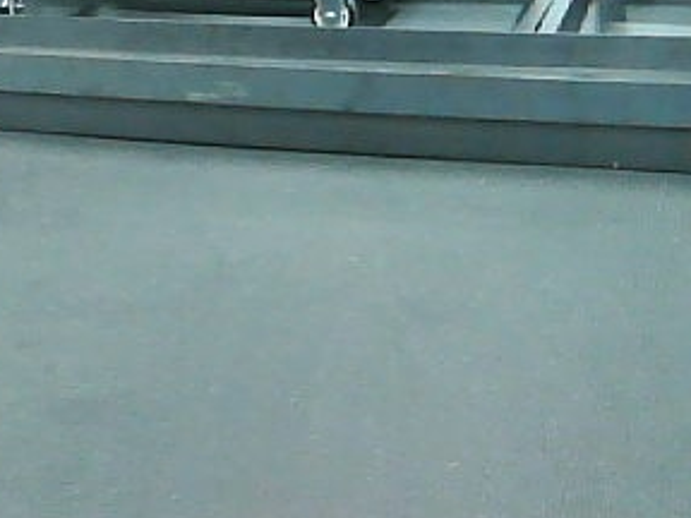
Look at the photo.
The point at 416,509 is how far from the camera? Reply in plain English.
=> As far as I can tell, the point at 416,509 is 23.4 inches from the camera.
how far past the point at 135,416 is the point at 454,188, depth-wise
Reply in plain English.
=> From the viewpoint, the point at 454,188 is farther than the point at 135,416 by approximately 11.5 inches.
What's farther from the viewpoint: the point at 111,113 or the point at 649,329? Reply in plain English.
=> Of the point at 111,113 and the point at 649,329, the more remote from the camera is the point at 111,113.
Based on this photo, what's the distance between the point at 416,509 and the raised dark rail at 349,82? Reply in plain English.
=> Going straight from the point at 416,509 to the raised dark rail at 349,82 covers 20.3 inches.
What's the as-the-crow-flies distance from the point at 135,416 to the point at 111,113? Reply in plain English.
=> From the point at 135,416 to the point at 111,113 it is 19.0 inches.
